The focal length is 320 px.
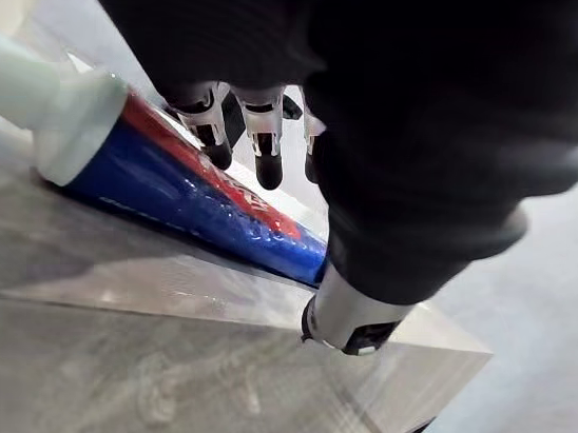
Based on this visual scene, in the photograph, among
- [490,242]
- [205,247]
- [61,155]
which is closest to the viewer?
[490,242]

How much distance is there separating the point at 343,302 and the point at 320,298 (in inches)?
0.50

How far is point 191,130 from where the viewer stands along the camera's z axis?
5.38 inches

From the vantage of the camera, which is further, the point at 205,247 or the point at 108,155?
the point at 205,247

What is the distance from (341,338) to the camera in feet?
0.310

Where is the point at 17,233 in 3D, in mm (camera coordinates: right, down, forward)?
(-56, 4, 68)

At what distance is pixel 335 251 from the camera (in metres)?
0.075

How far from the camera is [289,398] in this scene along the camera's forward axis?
139mm

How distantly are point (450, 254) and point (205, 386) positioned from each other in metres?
0.078

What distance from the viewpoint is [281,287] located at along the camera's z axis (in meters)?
0.149

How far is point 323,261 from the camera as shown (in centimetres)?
18.0

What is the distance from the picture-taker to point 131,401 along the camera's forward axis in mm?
75

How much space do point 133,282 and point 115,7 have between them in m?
0.058

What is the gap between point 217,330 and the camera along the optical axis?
3.52 inches

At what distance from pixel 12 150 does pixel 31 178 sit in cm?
1.3

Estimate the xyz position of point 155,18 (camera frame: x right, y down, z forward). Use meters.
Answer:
(-0.025, -0.038, 0.063)

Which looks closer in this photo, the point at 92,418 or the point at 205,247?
the point at 92,418

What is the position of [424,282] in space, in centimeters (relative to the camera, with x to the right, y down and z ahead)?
(3.1, 1.5, 7.1)

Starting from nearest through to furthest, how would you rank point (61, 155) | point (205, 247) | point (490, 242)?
point (490, 242), point (61, 155), point (205, 247)

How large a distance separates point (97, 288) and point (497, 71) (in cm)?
8.2

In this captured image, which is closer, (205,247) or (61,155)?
(61,155)

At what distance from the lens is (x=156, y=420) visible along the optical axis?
84mm

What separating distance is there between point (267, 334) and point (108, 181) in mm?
70
